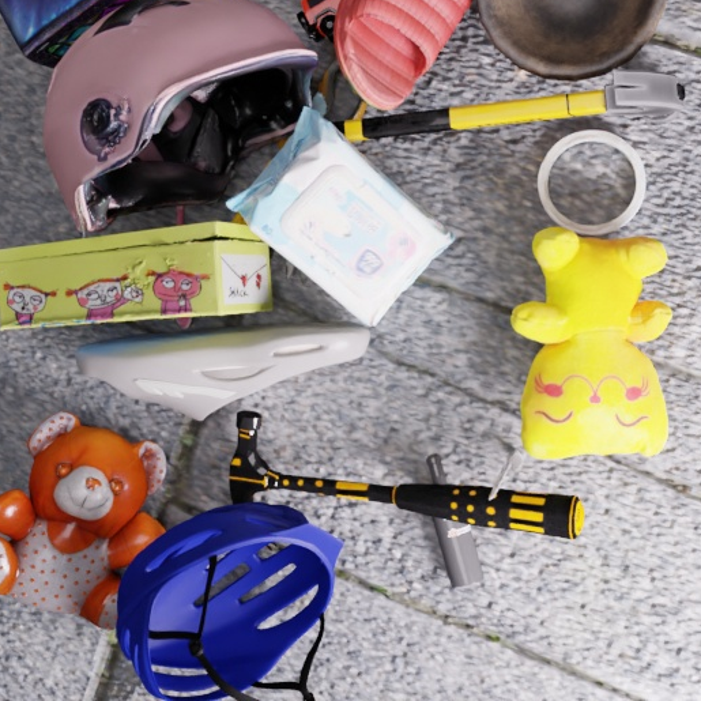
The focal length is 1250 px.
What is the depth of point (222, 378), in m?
1.070
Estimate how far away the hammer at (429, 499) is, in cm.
107.3
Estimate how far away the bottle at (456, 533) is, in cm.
108.9
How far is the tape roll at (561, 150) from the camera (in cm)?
109.7
